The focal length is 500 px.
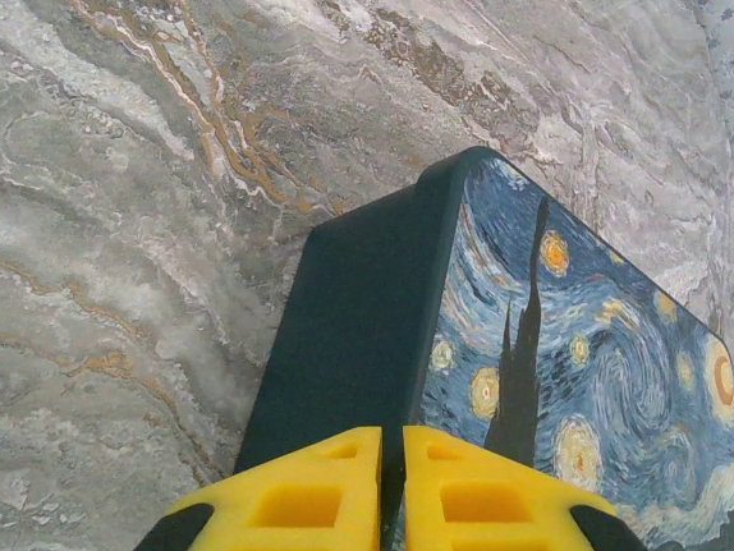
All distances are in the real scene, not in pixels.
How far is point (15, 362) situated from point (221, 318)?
0.05 metres

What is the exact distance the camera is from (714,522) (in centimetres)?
17.0

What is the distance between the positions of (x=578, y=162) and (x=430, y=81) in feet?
0.42

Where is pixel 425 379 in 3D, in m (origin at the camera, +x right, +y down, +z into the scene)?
(0.012, 0.021, 0.102)

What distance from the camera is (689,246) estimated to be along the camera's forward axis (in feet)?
1.30

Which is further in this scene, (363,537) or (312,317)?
(312,317)

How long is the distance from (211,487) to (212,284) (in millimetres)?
93

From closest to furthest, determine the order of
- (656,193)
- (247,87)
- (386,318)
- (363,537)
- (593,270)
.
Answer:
(363,537)
(386,318)
(593,270)
(247,87)
(656,193)

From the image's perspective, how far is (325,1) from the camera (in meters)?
0.20

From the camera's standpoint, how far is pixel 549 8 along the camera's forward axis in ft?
1.02

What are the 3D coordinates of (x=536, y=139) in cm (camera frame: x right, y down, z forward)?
(9.6, -7.7, 27.9)

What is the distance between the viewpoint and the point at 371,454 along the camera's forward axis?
0.255ft

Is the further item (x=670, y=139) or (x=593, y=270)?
(x=670, y=139)

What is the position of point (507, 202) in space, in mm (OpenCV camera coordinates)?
(35, -18, 125)

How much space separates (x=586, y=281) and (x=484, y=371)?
0.168ft

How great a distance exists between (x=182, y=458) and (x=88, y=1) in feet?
0.44

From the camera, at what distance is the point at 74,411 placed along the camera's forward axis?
0.13m

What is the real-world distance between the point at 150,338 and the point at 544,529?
0.12m

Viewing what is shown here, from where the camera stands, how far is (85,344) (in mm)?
132

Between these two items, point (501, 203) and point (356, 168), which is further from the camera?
point (356, 168)

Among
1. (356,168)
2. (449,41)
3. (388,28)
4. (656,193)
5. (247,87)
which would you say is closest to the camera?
(247,87)

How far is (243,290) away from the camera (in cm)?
16.0

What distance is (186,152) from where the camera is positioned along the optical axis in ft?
0.51
